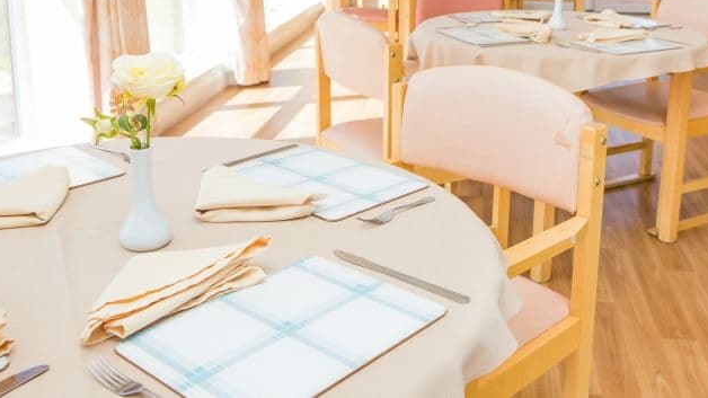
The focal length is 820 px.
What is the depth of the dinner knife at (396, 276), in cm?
108.3
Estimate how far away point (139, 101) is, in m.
1.145
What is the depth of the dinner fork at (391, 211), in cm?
127.3
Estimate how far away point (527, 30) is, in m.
3.084
